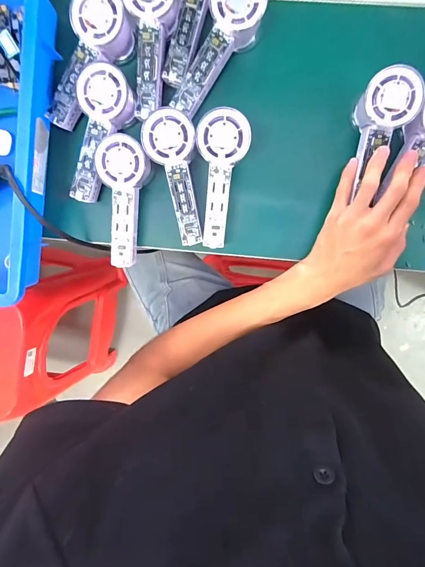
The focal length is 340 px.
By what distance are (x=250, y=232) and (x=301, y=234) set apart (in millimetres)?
66

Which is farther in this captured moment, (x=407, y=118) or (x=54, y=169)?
(x=54, y=169)

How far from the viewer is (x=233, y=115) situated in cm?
35.7

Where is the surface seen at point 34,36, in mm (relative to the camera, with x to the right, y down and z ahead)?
(-187, -258, 347)

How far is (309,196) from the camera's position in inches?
17.02

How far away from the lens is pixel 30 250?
1.286 feet

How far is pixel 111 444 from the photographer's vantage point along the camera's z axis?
23.4 centimetres

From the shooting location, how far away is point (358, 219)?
366 millimetres

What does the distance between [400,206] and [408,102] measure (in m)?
0.104

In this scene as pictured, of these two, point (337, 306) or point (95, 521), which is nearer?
point (95, 521)

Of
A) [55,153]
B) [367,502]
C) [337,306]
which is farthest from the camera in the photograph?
[337,306]

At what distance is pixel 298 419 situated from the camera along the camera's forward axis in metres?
0.241

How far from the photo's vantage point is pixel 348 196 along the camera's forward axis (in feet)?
1.268

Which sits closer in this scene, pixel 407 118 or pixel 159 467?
pixel 159 467

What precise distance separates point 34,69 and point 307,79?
1.019 ft

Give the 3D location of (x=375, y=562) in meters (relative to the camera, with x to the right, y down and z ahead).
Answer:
(0.075, 0.129, 0.159)

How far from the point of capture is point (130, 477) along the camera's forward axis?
215 mm

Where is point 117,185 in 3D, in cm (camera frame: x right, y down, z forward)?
(-10.9, -11.2, 38.2)

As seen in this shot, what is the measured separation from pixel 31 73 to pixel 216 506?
42.7 centimetres

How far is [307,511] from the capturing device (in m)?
0.180

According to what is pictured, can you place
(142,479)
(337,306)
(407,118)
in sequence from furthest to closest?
(337,306)
(407,118)
(142,479)

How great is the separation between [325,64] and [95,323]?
919 millimetres

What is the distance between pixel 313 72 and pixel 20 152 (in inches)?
13.82
